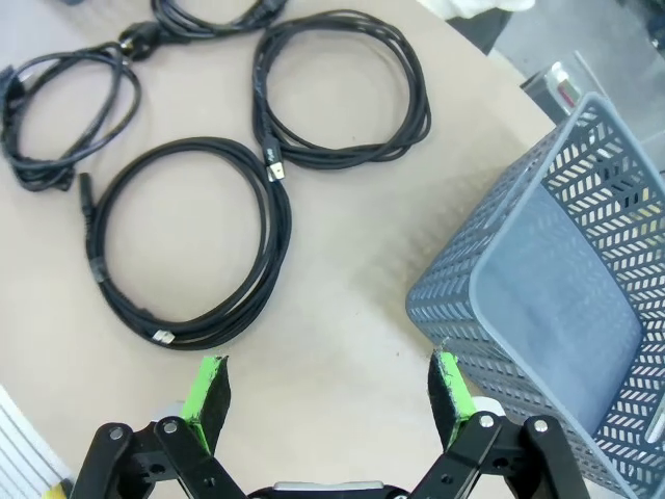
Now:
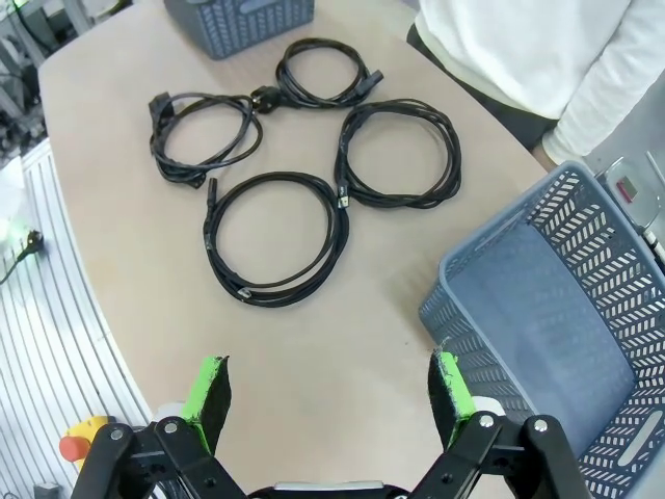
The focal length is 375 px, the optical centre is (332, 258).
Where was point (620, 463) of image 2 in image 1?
[648, 439]
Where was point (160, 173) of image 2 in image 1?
[17, 181]
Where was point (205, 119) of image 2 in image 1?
[64, 87]
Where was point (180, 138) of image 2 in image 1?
[36, 124]
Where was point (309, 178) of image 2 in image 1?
[217, 143]
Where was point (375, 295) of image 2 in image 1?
[344, 299]
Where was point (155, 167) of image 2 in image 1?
[9, 175]
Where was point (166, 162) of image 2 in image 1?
[23, 165]
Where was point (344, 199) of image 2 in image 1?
[276, 167]
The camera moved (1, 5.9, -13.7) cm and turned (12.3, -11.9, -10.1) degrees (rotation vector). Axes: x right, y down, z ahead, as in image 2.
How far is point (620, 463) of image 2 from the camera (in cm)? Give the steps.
In image 1: (648, 439)
Lens distortion: too large to triangulate
Depth ~ 26.2 cm
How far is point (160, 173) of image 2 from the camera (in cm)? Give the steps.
In image 1: (17, 181)
Lens distortion: too large to triangulate
Depth ~ 45.4 cm
